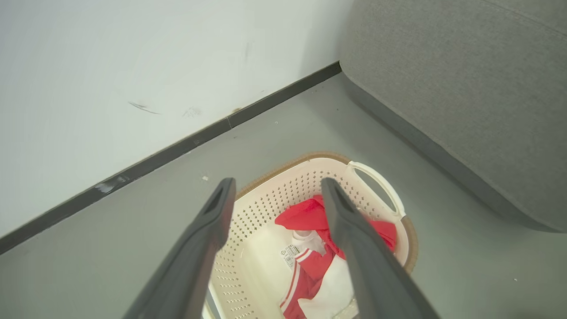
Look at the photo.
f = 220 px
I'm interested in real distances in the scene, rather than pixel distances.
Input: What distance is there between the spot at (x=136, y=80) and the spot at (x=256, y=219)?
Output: 355 millimeters.
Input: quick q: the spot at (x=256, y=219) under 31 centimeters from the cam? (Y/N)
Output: N.
